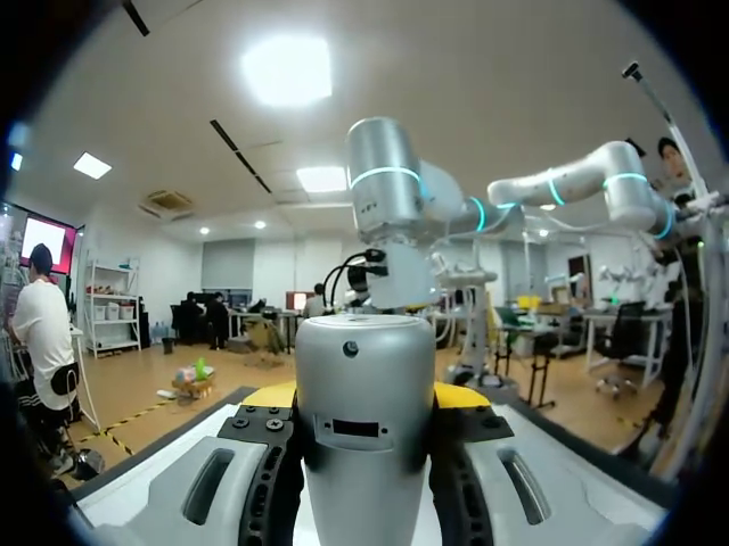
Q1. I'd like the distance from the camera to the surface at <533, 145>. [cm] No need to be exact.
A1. 188 centimeters

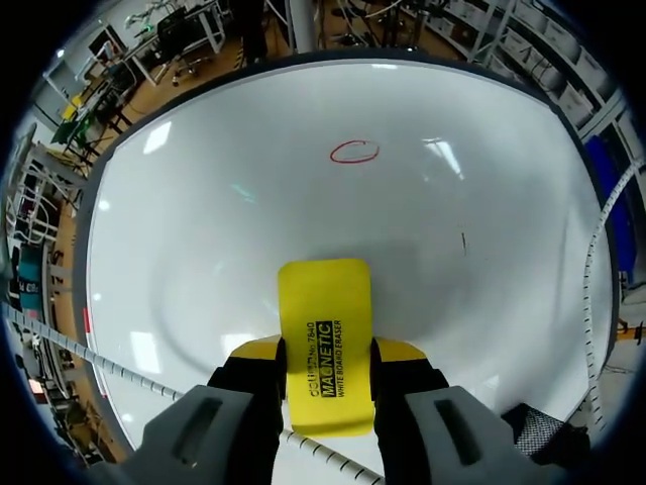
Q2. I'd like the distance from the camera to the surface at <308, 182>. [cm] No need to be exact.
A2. 15 centimeters

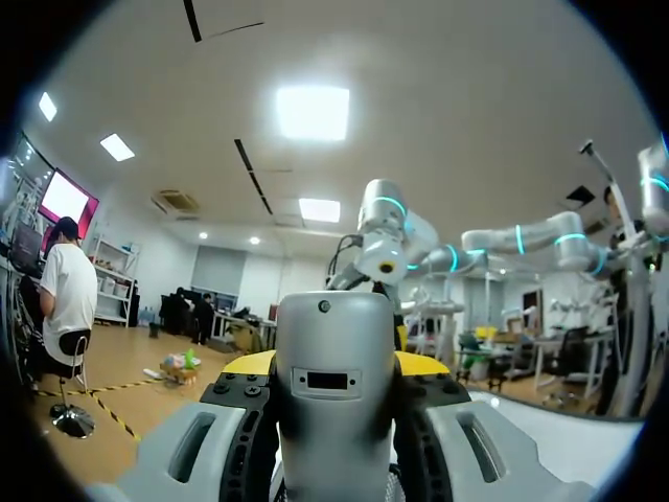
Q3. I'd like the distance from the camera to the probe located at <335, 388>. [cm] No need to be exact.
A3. 7 centimeters

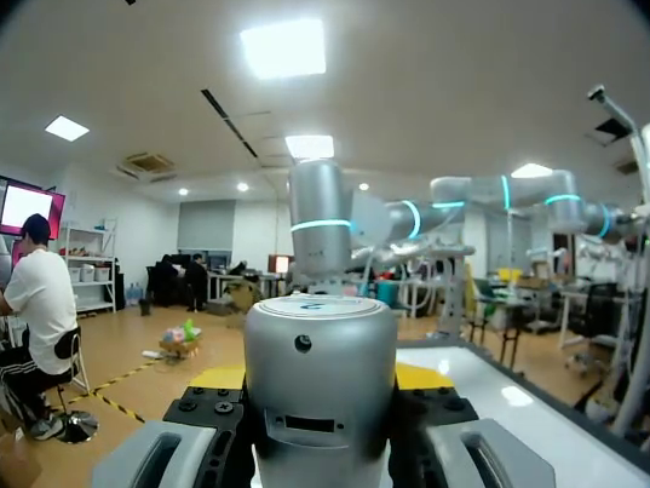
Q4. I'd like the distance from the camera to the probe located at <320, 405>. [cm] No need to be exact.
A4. 7 centimeters

